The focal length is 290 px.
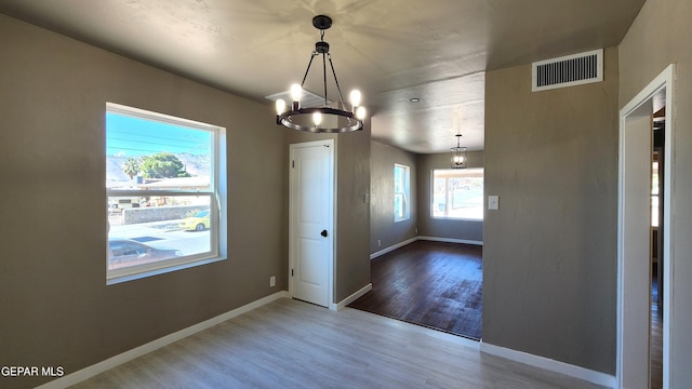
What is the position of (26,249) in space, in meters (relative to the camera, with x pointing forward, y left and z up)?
(1.97, 2.19, -0.38)

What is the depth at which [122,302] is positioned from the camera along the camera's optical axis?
244 cm

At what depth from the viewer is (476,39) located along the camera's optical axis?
2105mm

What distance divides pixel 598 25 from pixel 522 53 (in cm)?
48

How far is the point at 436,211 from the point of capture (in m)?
8.55

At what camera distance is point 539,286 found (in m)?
2.46

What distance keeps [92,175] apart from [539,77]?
3.75 meters

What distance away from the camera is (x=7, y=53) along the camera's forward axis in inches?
74.2

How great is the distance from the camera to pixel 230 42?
2170 mm

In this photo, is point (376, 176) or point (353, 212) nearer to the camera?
point (353, 212)

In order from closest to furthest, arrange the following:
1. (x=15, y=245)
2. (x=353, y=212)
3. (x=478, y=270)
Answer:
(x=15, y=245) → (x=353, y=212) → (x=478, y=270)

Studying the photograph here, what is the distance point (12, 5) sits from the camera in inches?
69.3

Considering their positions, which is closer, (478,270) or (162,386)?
(162,386)

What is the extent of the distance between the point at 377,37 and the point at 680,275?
82.8 inches

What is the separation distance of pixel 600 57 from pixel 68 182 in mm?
4170

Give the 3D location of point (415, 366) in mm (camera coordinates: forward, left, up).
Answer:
(2426, -590, -1458)

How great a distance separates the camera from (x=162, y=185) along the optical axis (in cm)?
285

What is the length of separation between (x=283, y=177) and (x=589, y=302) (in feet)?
11.3

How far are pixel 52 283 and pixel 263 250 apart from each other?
1942mm

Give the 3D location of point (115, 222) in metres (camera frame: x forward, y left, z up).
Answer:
(2.50, 2.01, -0.24)

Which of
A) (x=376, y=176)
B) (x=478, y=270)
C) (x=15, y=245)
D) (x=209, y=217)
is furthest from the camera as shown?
(x=376, y=176)

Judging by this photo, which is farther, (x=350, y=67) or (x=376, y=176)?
(x=376, y=176)

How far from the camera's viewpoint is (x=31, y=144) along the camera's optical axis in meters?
1.99
